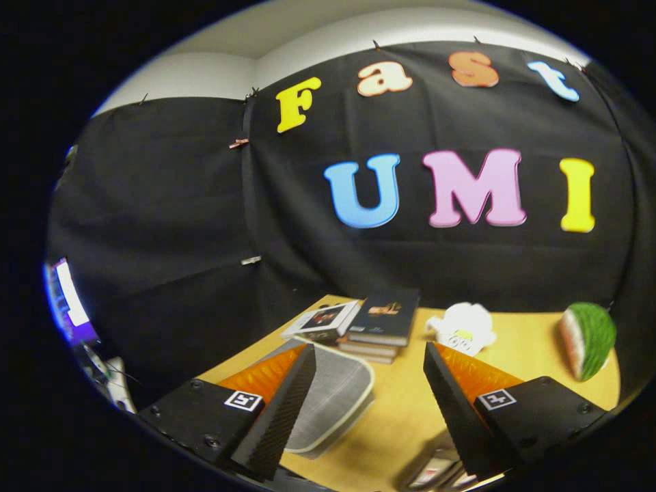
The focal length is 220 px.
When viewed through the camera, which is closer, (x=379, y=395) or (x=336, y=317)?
(x=379, y=395)

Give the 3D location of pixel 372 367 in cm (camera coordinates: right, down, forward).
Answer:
(10.4, 37.3, 51.1)

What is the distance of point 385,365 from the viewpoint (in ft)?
1.665

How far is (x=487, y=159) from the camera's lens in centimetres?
59.0

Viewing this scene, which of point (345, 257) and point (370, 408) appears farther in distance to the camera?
point (345, 257)

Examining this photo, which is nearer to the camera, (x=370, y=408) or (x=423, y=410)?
(x=423, y=410)

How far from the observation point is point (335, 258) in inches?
39.91

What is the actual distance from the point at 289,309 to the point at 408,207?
33.68 inches

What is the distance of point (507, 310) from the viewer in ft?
2.140

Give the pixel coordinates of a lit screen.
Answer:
(68, 300)

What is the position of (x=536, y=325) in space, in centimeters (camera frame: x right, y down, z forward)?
(63.3, 28.8, 42.5)

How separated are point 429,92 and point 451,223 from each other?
0.633 m

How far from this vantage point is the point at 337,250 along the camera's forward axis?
1.006 m

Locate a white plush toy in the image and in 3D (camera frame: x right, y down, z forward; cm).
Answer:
[465, 329], at (32.9, 24.0, 44.1)

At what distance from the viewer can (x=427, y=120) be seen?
0.669m

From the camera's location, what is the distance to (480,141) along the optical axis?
1.912ft

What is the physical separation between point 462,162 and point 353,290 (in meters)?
0.777

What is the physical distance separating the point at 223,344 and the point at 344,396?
2.980 ft

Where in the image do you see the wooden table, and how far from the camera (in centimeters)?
(403, 416), 31.7 centimeters

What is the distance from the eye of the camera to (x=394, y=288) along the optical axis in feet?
2.997

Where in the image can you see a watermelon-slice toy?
[590, 339]
